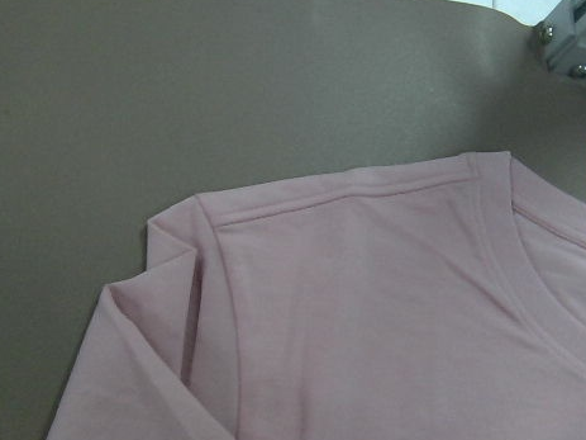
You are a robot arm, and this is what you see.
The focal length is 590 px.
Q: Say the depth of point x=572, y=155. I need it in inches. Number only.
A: 11.9
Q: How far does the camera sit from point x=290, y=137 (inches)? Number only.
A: 10.5
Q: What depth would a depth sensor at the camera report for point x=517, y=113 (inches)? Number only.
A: 12.0
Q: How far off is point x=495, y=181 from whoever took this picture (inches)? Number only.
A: 11.1
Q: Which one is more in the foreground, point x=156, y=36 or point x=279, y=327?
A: point x=279, y=327
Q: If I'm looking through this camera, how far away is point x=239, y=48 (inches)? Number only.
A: 11.0
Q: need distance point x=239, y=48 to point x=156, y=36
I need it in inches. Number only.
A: 1.5
